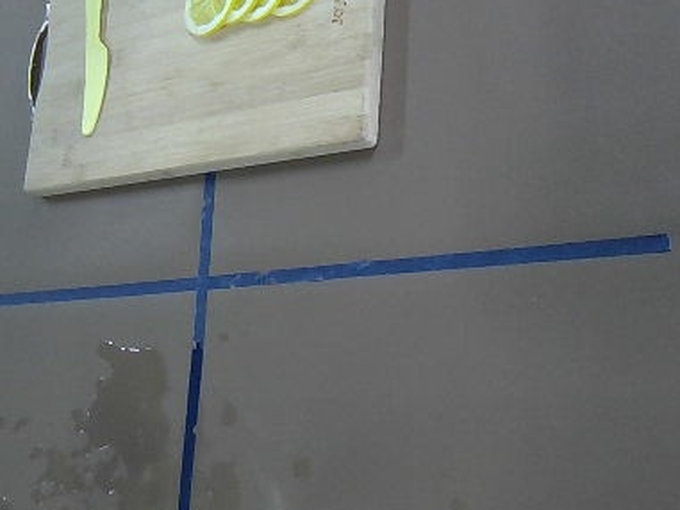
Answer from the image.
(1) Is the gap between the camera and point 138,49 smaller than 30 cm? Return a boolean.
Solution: false
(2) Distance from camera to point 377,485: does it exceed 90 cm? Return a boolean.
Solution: false
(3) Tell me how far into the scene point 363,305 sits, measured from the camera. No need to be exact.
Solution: 52 cm
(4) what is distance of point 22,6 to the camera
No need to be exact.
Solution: 80 cm
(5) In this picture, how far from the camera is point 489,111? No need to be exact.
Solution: 51 cm
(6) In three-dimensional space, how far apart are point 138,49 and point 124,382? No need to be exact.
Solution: 26 cm
